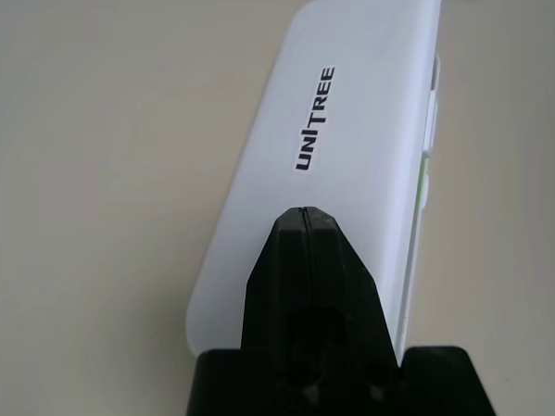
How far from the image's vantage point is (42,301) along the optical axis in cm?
17.3

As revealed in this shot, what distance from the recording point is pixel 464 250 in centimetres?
17.9

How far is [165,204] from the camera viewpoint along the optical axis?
0.628 feet

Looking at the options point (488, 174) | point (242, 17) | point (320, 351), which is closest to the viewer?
point (320, 351)

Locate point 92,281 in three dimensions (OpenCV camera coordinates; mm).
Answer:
(-90, 35, 176)

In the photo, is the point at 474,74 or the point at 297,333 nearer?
the point at 297,333

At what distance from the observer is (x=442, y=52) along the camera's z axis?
0.763ft

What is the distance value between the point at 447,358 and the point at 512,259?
0.465 feet

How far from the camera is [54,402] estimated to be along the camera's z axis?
6.13 inches

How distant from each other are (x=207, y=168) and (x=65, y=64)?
0.409 ft

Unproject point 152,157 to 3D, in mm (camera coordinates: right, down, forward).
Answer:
(-69, -28, 203)

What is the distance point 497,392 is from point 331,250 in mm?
122

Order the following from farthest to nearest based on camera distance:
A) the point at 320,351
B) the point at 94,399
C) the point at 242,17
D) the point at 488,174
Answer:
the point at 242,17, the point at 488,174, the point at 94,399, the point at 320,351

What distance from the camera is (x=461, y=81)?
0.732 feet

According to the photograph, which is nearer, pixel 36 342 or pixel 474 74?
pixel 36 342

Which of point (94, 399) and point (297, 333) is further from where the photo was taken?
point (94, 399)

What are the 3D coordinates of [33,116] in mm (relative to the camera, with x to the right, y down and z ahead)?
(-145, -55, 216)

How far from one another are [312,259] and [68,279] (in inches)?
5.67

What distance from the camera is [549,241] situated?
180 millimetres

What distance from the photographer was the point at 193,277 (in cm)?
17.6

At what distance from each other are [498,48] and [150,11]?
232mm

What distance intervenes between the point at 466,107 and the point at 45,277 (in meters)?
0.246

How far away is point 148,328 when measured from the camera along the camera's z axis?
167mm
